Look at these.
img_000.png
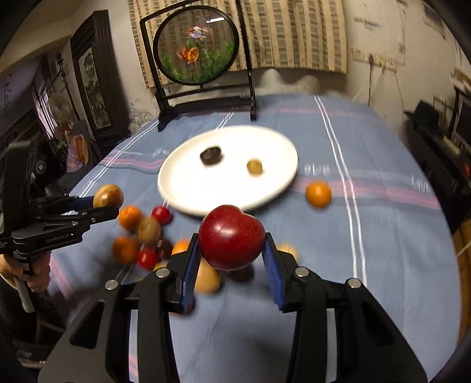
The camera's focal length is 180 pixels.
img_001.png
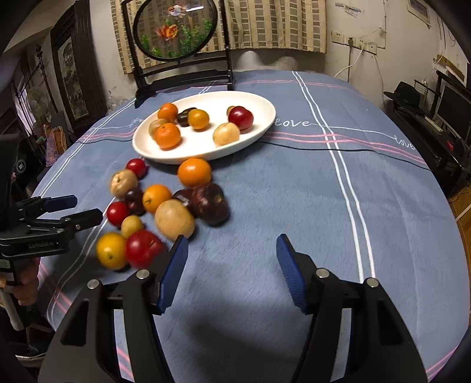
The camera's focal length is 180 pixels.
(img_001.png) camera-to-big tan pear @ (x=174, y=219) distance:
15 centimeters
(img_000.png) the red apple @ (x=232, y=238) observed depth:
10 centimeters
